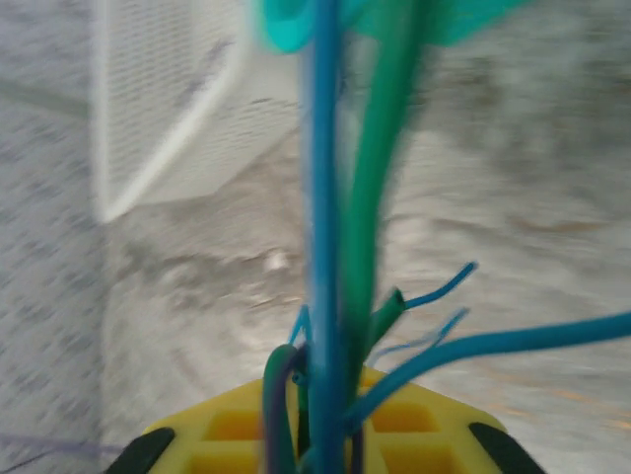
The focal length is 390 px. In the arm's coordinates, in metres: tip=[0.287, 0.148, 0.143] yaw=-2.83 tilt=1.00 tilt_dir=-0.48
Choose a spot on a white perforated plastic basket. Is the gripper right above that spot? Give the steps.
White perforated plastic basket: at (238, 99)
Where the gripper would land: (524, 346)
Offset right in the picture: about -0.109 m
Offset up in the picture: about 0.142 m
Picture right, in the arm's axes = (cos(yaw), sin(yaw)) = (cos(-2.83), sin(-2.83)) = (-0.952, -0.307)
Picture up, in the arm's axes = (-sin(yaw), cos(yaw)) = (0.307, -0.952)
Move = offset right * picture right + offset up * picture up = -0.109 * (-0.952, -0.307) + 0.142 * (0.307, -0.952) = (0.147, -0.102) m
New position = tip + move = (0.287, 0.148) + (0.147, -0.102) = (0.434, 0.046) m
Distance to move = sqrt(0.147^2 + (-0.102)^2) = 0.179 m
Lined up (within 0.02 m)? 0.179 >= 0.02, so no
